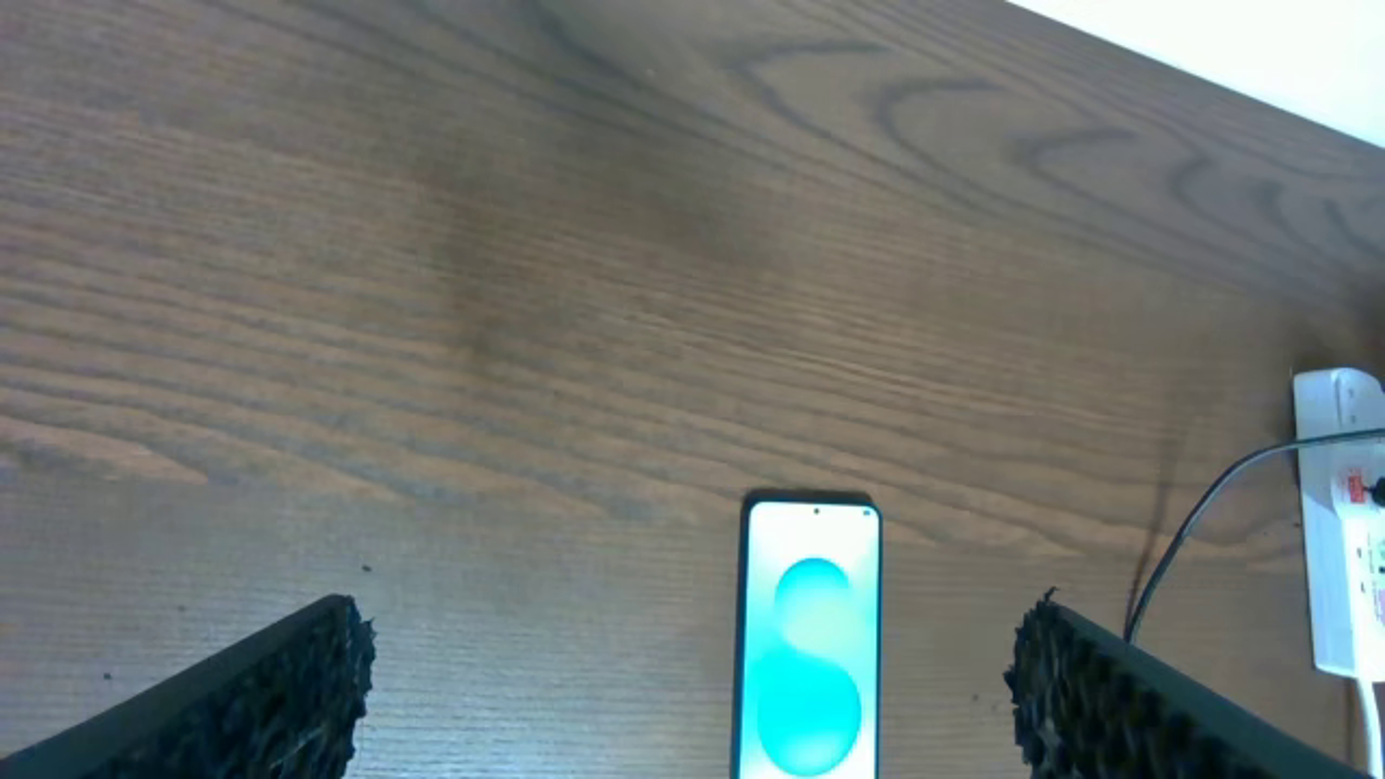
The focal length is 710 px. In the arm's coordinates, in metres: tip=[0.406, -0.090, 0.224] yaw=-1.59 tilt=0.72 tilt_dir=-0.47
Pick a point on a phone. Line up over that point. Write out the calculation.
Phone: pixel (806, 734)
Going straight down, the gripper lands at: (507, 551)
Offset right in the image ≈ 0.144 m
Offset up in the image ≈ -0.086 m
Image right, in the arm's axes = (cos(yaw), sin(yaw)) = (cos(-1.59), sin(-1.59)) = (-0.019, -1.000)
Image up, in the arm's axes = (-sin(yaw), cos(yaw)) = (1.000, -0.019)
Move = offset right × image right + offset up × image up = 0.144 × (-0.019, -1.000) + (-0.086) × (1.000, -0.019) = (-0.089, -0.142) m
Target = tip + move = (0.406, -0.090) + (-0.089, -0.142) = (0.317, -0.232) m
Distance to move = √((-0.089)² + (-0.142)²) = 0.168 m
Lined up to begin with (within 0.02 m)? 0.168 ≥ 0.02, so no
